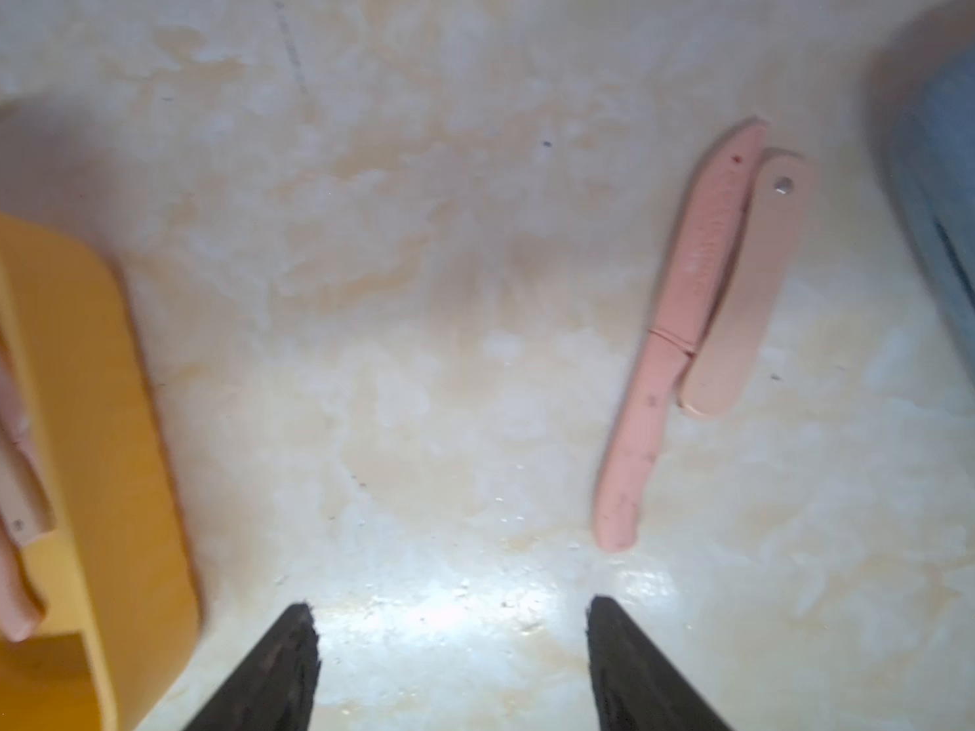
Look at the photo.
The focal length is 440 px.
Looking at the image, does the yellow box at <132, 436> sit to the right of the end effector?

No.

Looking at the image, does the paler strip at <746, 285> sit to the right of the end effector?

Yes.

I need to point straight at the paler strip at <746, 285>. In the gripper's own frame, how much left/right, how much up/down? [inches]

4.8 in to the right, 1.7 in up.

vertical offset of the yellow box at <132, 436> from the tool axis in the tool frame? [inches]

0.9 in down.

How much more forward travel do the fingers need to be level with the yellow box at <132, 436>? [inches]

4.4 in.

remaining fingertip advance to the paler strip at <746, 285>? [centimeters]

11.8 cm.

